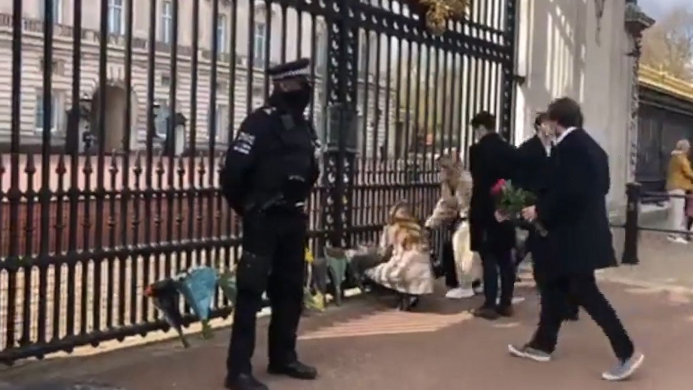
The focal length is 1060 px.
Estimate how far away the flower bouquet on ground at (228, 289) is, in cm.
740.2
